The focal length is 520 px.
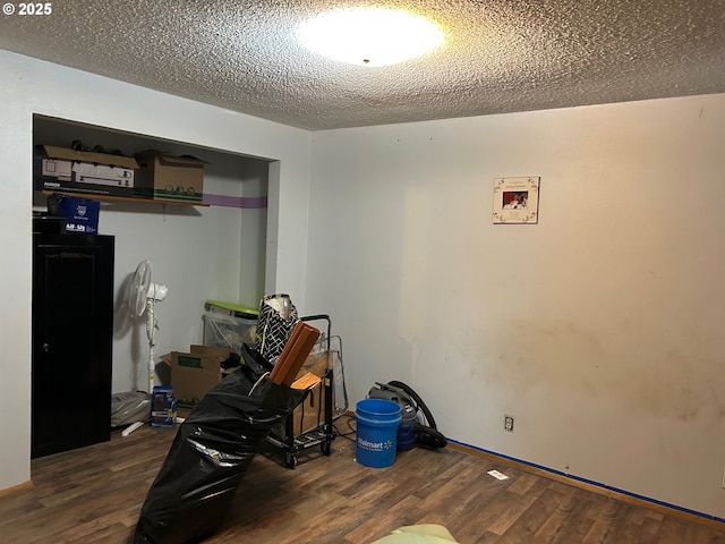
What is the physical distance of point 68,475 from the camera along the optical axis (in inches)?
121

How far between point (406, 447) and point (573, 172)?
2.19 metres

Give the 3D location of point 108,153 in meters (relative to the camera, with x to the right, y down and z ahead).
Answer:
(-1.87, -0.87, 3.80)

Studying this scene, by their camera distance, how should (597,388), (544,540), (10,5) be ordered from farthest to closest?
(597,388) → (544,540) → (10,5)

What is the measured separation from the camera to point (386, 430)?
3.38 m

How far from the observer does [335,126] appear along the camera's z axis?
4.32 metres

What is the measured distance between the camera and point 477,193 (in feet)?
12.1

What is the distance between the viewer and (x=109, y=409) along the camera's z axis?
3.57m

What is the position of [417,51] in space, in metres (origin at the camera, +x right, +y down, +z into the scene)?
(0.26, -1.03, 2.42)

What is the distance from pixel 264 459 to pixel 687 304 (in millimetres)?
2770

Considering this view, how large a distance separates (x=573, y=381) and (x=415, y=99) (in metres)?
2.08

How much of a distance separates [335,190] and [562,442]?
261 cm

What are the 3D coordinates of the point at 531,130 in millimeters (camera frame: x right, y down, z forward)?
(1129, -940, 3439)

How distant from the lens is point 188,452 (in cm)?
242

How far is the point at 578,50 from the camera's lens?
2.34 metres

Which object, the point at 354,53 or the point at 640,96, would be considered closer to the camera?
the point at 354,53

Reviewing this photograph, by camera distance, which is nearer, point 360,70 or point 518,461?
point 360,70

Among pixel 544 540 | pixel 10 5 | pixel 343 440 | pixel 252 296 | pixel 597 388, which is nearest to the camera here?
pixel 10 5

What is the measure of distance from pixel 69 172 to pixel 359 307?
234 cm

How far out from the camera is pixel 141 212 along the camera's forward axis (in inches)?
168

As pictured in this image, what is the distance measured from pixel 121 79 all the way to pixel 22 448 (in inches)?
88.4

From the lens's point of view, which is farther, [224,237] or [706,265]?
[224,237]

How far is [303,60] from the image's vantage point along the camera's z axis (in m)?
2.63
